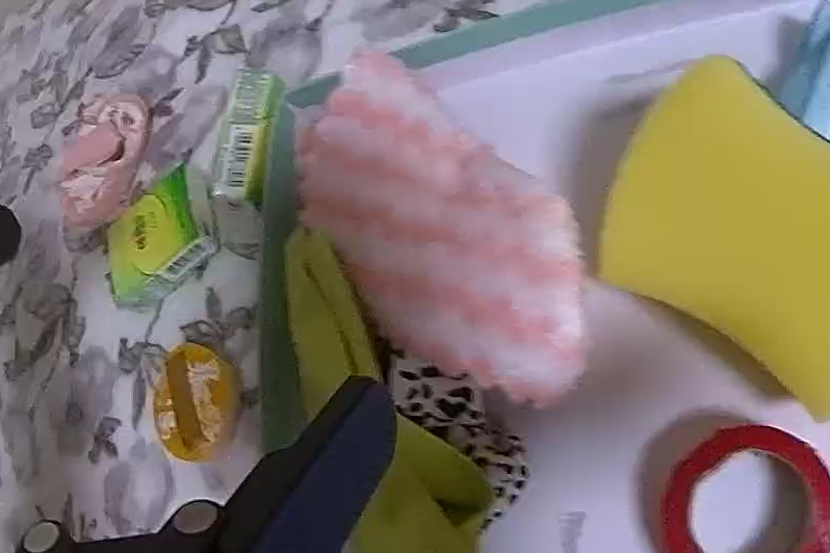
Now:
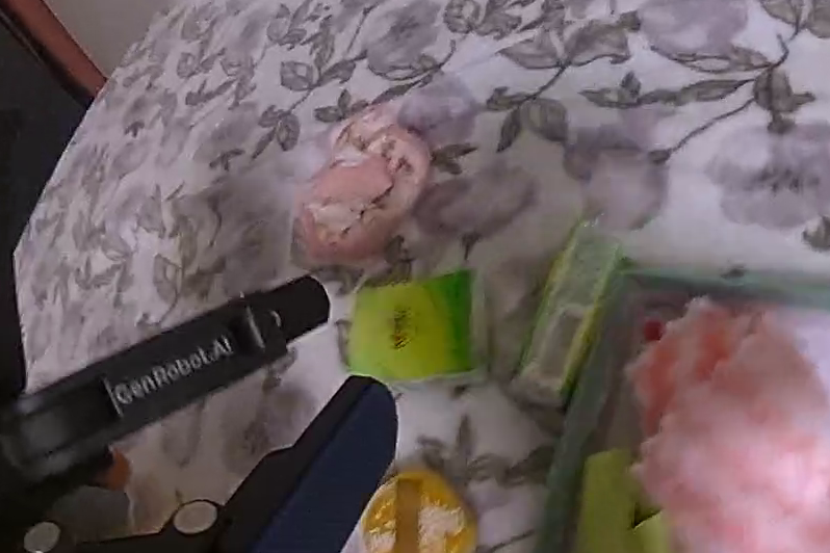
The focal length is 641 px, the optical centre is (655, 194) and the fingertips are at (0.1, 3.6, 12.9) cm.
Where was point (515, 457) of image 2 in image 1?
[251, 299]
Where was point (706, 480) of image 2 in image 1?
[343, 186]
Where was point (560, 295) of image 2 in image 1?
[231, 125]
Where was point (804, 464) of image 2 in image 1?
[425, 145]
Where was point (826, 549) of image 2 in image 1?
[461, 204]
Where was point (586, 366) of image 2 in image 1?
[265, 175]
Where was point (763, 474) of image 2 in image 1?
[393, 165]
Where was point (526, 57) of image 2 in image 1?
[205, 2]
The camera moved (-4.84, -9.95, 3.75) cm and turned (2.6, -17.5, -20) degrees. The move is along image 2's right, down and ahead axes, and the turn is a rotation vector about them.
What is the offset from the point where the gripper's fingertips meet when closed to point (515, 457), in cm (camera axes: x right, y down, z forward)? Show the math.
Match in image 1: (251, 299)
Lens distortion: too large to triangulate
Estimated depth ≈ 24.1 cm
Right of the camera ≈ -5.7 cm
Down from the camera ≈ 10.7 cm
From the fingertips = (right, down, depth) − fingertips = (-5.7, 10.7, 24.1) − (0.1, 3.6, 12.9) = (-5.8, 7.1, 11.2) cm
Would closing now pinch that exact spot? no
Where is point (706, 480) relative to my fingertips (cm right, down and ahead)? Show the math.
Match in image 1: (343, 186)
Lens distortion: too large to triangulate
Estimated depth ≈ 17.3 cm
Right of the camera ≈ 1.5 cm
Down from the camera ≈ 8.4 cm
From the fingertips = (right, down, depth) − fingertips = (1.5, 8.4, 17.3) − (0.1, 3.6, 12.9) = (1.4, 4.8, 4.4) cm
Would closing now pinch that exact spot? no
